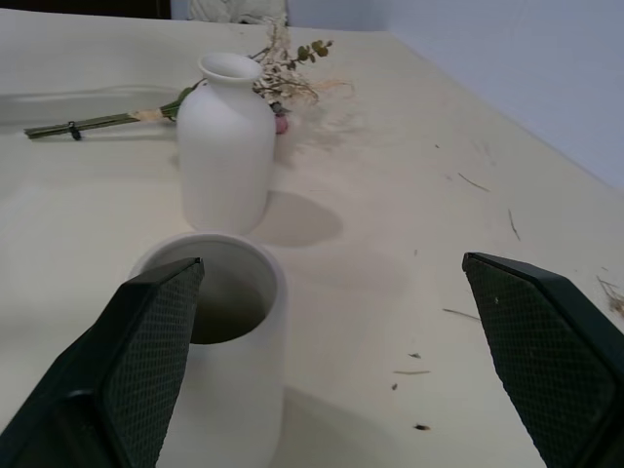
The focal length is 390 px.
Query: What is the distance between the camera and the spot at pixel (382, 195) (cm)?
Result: ~42.2 centimetres.
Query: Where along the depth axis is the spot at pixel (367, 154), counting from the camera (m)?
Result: ~0.480 metres.
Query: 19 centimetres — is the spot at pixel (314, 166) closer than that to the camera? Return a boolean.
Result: False
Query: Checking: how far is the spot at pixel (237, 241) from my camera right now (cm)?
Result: ~16.5 centimetres.
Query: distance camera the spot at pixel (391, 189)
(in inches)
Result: ~17.0 inches.
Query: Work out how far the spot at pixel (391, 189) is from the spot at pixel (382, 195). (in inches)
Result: ~0.7 inches.
